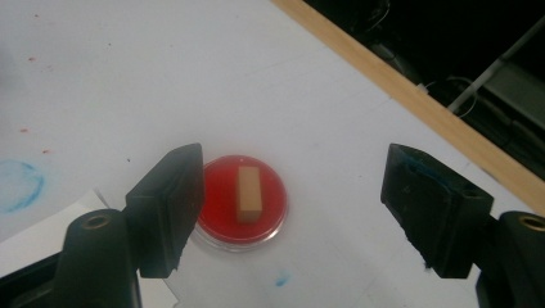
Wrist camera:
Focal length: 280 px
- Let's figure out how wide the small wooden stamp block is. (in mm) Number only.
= 16
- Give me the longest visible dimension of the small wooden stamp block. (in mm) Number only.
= 39
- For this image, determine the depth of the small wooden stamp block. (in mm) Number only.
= 196
